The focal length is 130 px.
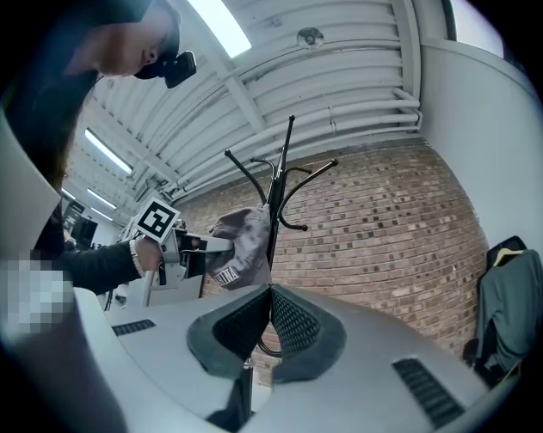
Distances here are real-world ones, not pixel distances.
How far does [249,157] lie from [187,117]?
105.8 centimetres

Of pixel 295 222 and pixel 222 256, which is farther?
pixel 295 222

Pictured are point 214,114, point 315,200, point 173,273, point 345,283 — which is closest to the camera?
point 173,273

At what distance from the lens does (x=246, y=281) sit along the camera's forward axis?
0.768 ft

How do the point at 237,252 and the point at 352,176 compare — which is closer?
the point at 237,252

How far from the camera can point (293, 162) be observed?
146.0cm

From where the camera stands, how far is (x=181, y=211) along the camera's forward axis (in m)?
2.187

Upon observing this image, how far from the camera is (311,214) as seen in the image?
105.0 cm

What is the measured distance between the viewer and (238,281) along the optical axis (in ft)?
0.745

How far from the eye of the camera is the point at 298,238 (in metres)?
1.004

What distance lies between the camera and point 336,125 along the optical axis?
3.483ft

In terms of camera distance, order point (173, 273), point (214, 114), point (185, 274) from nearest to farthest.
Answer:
1. point (173, 273)
2. point (185, 274)
3. point (214, 114)

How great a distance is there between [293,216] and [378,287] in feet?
2.686

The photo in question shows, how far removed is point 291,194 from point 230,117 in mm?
1630

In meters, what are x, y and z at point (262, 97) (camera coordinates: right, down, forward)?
(-0.107, -1.344, 1.157)

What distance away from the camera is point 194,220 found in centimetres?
179.8

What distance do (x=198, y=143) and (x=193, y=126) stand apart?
0.924 ft

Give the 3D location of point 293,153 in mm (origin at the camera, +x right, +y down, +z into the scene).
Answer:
(255, -724, 1385)

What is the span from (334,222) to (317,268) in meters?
0.370

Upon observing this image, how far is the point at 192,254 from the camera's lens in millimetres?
231

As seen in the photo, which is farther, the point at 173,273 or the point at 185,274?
the point at 185,274

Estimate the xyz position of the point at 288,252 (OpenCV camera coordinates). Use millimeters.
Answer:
(134, 278, 982)

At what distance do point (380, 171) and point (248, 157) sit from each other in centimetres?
141.6
